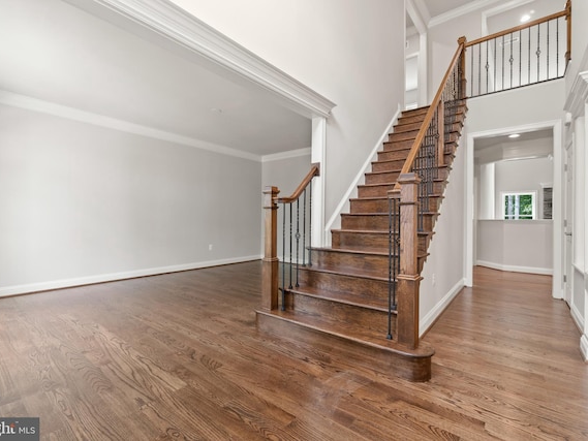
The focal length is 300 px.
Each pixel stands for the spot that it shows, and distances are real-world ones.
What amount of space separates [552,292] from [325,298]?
11.4ft

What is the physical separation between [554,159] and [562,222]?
2.80 ft

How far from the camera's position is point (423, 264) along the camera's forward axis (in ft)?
8.02

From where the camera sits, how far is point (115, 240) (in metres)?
4.92

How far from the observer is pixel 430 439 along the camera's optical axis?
4.63 feet

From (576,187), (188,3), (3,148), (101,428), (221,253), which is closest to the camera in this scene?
(101,428)

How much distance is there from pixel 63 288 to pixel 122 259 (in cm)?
87

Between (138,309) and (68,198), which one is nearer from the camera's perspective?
(138,309)

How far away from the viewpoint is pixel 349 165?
12.6 feet

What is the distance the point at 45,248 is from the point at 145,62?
2998 millimetres

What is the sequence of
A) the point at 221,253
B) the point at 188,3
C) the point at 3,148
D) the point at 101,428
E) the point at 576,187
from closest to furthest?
the point at 101,428, the point at 188,3, the point at 576,187, the point at 3,148, the point at 221,253

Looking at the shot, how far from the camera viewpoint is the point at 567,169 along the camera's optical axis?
349cm

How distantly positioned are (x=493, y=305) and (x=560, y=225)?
59.5 inches

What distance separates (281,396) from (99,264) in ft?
13.9

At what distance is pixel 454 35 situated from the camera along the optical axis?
5.97 meters

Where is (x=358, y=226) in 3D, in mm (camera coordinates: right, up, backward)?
(746, -74, -3455)

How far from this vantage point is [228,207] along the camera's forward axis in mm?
6783

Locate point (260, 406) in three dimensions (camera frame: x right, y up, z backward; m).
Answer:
(-0.18, -1.04, -1.67)

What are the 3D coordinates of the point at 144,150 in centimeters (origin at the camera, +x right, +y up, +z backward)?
(-263, 123, -529)

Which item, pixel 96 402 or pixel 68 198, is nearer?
pixel 96 402

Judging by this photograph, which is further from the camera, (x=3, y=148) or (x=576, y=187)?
(x=3, y=148)

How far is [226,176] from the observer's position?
6.71 meters

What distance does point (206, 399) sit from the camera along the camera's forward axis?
5.71ft
